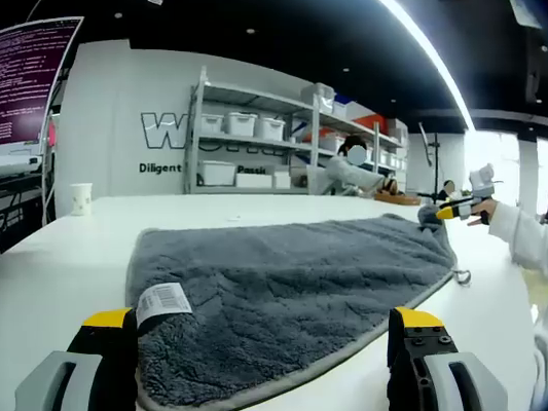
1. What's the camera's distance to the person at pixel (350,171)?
1.665 m.
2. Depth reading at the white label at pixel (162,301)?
0.131 m.
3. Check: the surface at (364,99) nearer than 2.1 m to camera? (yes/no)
No.
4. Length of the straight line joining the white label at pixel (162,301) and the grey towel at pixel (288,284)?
0.112 m.
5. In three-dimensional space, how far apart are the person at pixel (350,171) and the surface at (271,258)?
1.571 m.
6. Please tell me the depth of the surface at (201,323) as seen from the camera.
0.124 m.
